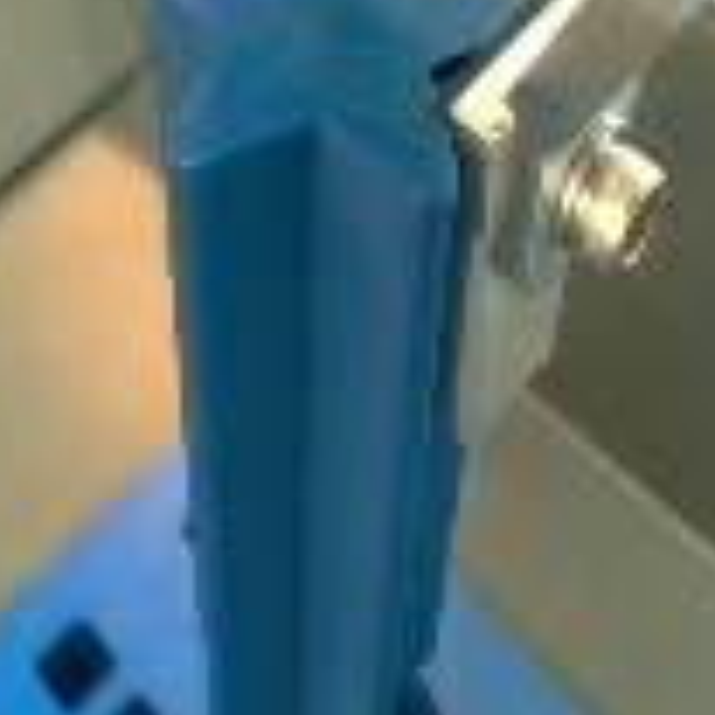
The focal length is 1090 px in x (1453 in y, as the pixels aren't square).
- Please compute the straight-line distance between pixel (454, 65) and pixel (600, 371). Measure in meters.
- ~0.350 m
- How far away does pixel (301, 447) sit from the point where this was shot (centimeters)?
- ~13.1 cm
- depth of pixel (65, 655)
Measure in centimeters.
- ~37.8 cm
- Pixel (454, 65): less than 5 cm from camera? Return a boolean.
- False
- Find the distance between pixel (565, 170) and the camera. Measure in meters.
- ~0.111 m
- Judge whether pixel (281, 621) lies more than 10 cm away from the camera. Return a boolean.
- True
